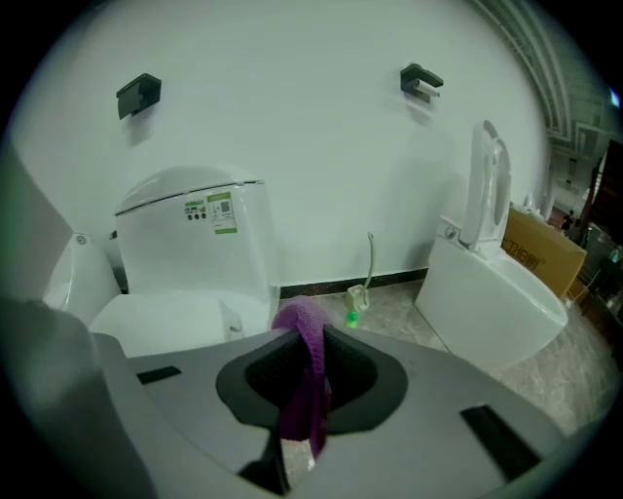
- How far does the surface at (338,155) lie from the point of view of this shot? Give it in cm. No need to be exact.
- 51 cm
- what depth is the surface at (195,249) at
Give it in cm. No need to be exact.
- 25 cm
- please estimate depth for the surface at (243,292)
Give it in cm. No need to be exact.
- 28 cm
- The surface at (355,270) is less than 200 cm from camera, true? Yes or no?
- yes
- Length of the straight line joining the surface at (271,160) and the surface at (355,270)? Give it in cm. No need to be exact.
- 67 cm
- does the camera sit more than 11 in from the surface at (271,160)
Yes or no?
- yes
